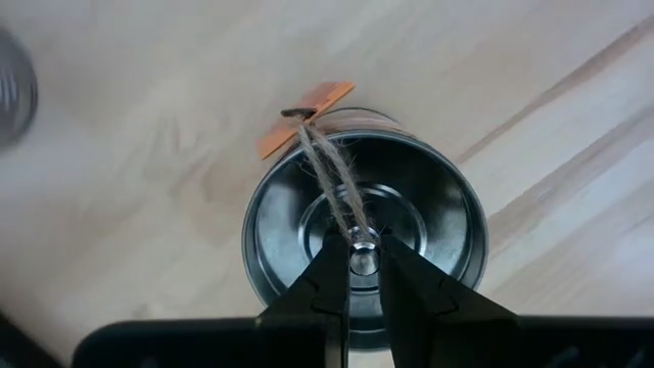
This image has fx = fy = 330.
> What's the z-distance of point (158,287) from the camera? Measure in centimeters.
21.3 cm
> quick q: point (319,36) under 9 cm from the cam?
nope
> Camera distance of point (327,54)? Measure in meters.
0.188 m
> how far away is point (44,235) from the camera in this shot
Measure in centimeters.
20.0 cm
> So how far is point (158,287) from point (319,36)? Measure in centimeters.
18.5 cm
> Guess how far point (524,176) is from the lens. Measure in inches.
8.4 in
